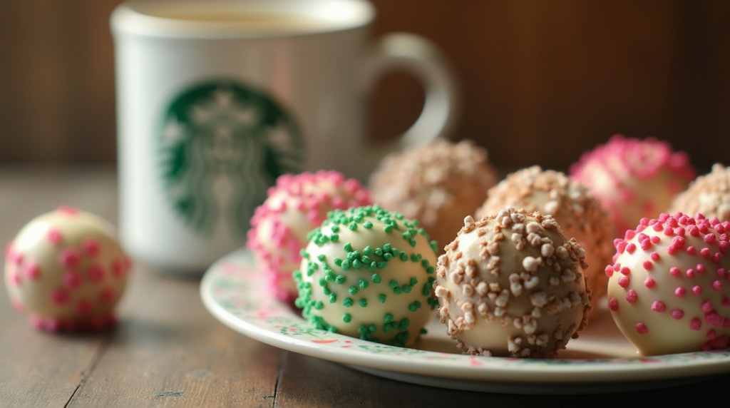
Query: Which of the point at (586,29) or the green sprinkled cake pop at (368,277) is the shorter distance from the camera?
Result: the green sprinkled cake pop at (368,277)
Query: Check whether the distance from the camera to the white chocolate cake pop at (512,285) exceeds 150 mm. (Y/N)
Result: Y
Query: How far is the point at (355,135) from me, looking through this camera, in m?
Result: 0.500 m
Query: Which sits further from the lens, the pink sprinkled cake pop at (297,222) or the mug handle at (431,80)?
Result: the mug handle
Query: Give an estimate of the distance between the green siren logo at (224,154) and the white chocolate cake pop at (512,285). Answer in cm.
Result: 15.7 cm
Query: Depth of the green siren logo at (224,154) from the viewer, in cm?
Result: 46.5 cm
